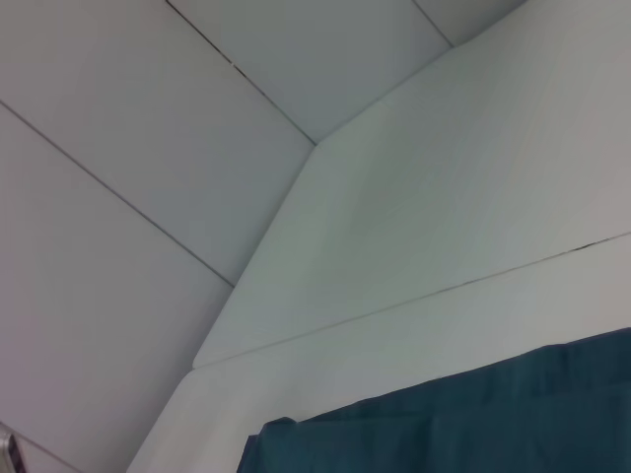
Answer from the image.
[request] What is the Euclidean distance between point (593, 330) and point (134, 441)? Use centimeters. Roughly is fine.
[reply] 81 cm
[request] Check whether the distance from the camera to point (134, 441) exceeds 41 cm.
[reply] yes
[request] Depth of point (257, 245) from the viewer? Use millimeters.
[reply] 1208 mm
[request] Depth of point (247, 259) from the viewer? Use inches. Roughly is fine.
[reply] 47 in
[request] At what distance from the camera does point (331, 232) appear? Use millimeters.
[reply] 912 mm
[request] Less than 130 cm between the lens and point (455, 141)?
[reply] yes
